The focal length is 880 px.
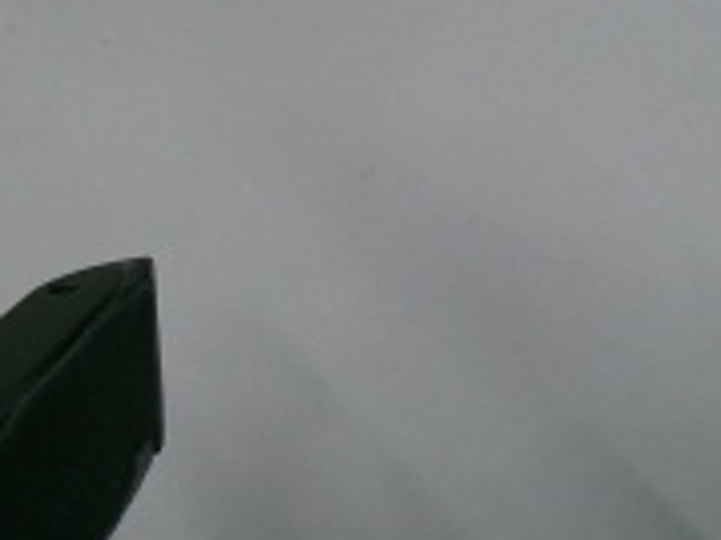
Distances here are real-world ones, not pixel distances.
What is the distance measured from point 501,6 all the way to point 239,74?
0.059 meters

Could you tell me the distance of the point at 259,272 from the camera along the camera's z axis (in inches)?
6.04

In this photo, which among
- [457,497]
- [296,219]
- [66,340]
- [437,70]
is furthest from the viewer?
[437,70]

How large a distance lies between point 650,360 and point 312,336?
0.054 metres

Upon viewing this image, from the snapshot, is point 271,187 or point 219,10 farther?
point 219,10

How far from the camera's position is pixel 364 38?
18.7 cm

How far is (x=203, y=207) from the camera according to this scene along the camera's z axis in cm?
16.3

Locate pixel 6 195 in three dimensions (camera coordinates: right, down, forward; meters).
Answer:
(-0.066, -0.014, 0.169)

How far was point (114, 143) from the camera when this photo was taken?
174 mm

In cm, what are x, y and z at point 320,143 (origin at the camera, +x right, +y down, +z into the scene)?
(-0.7, -2.5, 17.0)

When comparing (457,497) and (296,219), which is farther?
(296,219)

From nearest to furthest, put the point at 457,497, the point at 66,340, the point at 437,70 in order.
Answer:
the point at 66,340
the point at 457,497
the point at 437,70

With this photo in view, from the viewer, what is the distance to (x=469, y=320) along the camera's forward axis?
0.472ft

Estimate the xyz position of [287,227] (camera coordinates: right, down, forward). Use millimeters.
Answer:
(-13, -8, 159)

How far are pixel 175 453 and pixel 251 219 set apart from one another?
0.045 m

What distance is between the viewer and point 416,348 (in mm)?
142

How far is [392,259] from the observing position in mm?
152

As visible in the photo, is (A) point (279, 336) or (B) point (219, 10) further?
(B) point (219, 10)

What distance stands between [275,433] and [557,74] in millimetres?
93

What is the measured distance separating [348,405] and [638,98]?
0.282ft

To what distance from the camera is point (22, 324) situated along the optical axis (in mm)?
78

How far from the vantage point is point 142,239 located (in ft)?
0.525
